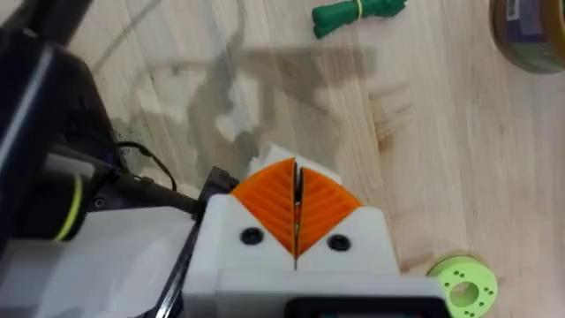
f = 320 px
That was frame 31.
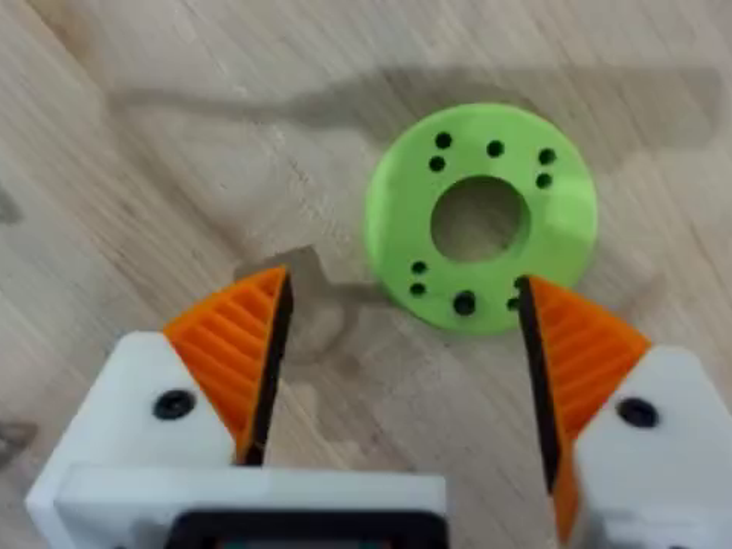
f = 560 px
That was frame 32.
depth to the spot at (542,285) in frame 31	43.4 cm
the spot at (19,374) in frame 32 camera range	25.4 cm
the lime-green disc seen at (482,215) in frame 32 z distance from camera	22.8 cm
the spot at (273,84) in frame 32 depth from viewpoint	21.9 cm
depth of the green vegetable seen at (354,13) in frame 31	32.0 cm
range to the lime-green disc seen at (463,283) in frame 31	42.2 cm
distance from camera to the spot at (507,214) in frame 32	22.7 cm
